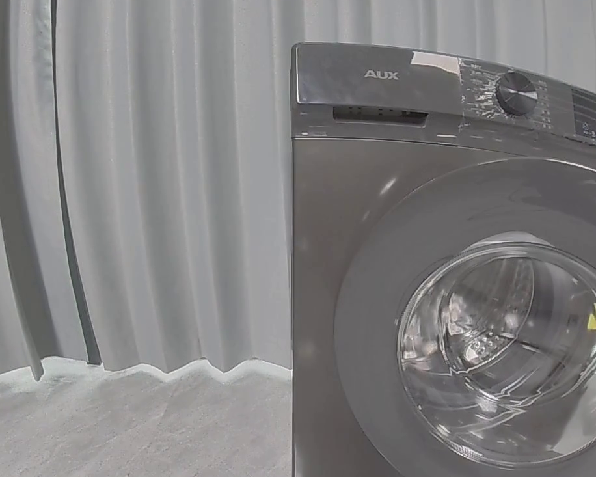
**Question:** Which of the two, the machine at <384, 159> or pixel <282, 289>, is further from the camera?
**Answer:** pixel <282, 289>

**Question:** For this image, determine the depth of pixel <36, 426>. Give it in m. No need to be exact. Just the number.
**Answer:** 0.76

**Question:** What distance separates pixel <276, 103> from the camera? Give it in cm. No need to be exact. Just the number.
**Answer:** 95

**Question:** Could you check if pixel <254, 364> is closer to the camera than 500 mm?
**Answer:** no

